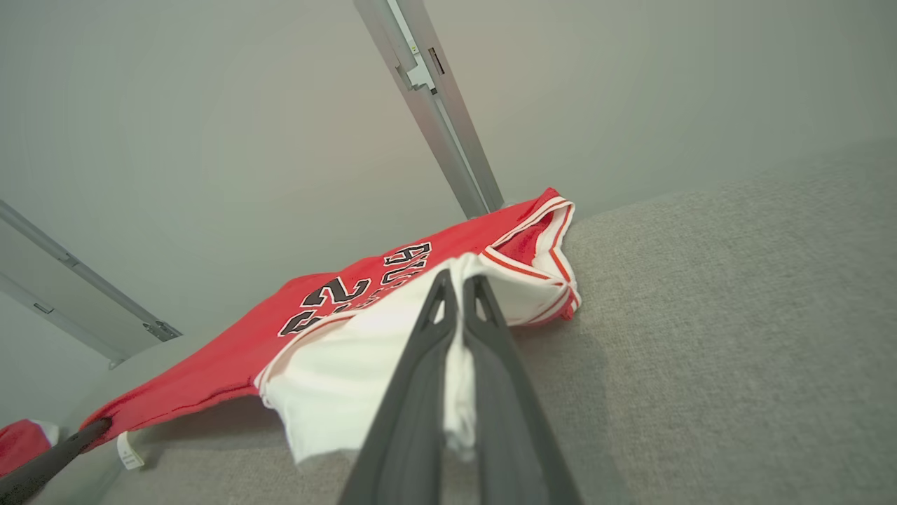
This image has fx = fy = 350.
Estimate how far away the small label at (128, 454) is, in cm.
29.5
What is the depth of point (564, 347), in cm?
21.4
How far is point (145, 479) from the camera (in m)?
0.269
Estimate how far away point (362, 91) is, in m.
0.502
